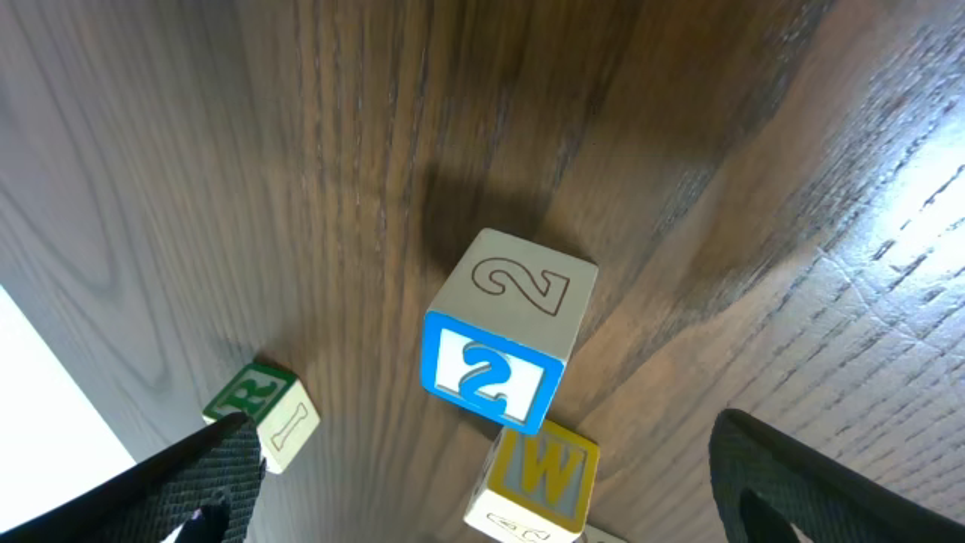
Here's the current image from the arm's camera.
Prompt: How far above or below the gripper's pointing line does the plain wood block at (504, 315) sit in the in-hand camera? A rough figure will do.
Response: 2 cm up

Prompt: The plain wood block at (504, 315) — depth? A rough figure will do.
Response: 10 cm

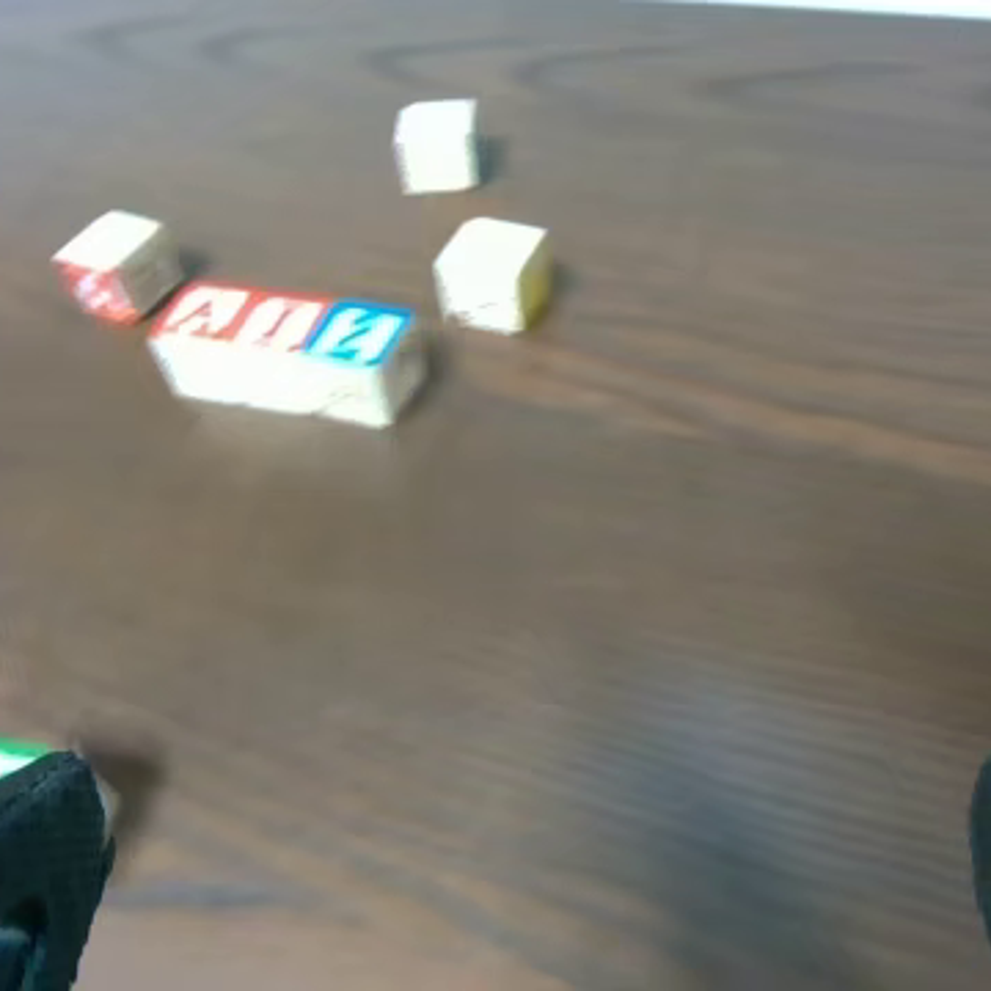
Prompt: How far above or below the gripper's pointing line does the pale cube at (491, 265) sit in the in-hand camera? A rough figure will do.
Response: 1 cm up

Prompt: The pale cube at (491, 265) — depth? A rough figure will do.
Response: 33 cm

